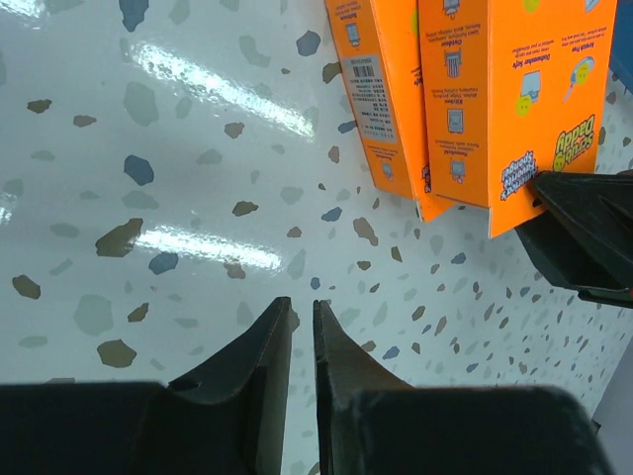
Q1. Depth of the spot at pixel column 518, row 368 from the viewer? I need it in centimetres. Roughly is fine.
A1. 48

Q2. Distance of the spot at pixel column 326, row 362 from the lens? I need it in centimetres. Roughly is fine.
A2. 8

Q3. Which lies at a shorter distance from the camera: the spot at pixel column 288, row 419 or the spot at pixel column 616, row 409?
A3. spot at pixel column 288, row 419

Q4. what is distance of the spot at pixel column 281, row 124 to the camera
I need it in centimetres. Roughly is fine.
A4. 22

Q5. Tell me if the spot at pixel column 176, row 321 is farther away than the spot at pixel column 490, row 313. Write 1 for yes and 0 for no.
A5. 0

